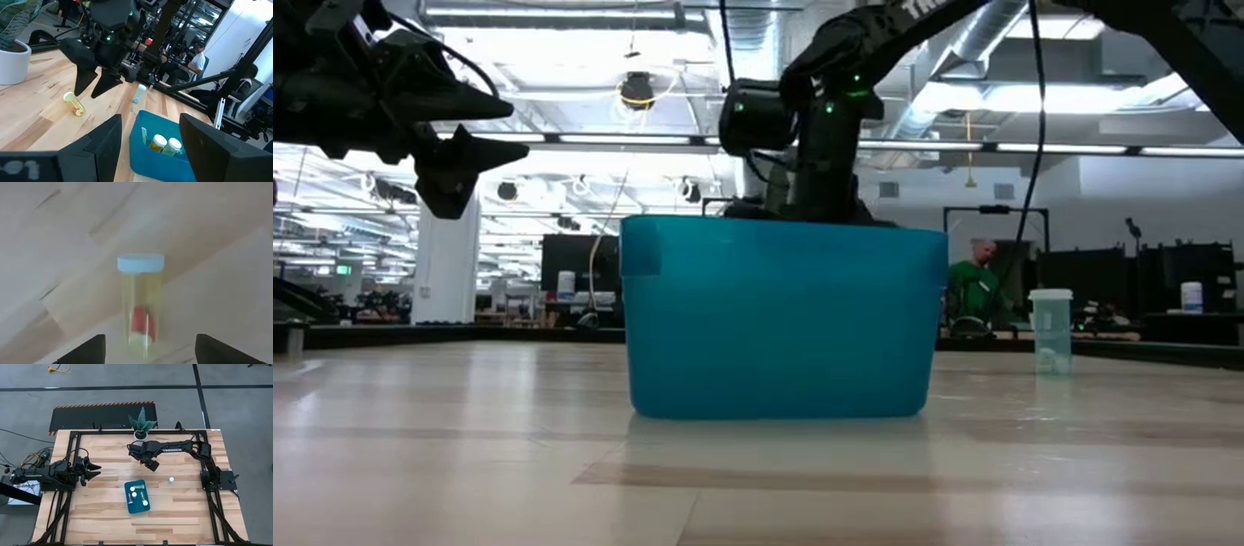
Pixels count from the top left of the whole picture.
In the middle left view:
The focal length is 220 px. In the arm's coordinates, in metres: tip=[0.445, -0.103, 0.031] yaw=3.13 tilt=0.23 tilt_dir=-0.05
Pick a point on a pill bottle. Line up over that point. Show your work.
Pill bottle: at (142, 306)
Going straight down, the gripper lands at: (159, 313)
Error right in the image ~ -0.012 m
Error up in the image ~ 0.004 m
Image right, in the arm's axes = (cos(yaw), sin(yaw)) = (cos(3.13), sin(3.13)) = (-1.000, 0.012)
Image up, in the arm's axes = (-sin(yaw), cos(yaw)) = (-0.012, -1.000)
Move = error right * image right + error up * image up = -0.012 * (-1.000, 0.012) + 0.004 * (-0.012, -1.000) = (0.012, -0.004) m
Goal = tip + move = (0.445, -0.103) + (0.012, -0.004) = (0.457, -0.107) m
Distance to move = sqrt(0.012**2 + (-0.004)**2) = 0.013 m
Already lined up (within 0.02 m)? 0.013 < 0.02, so yes
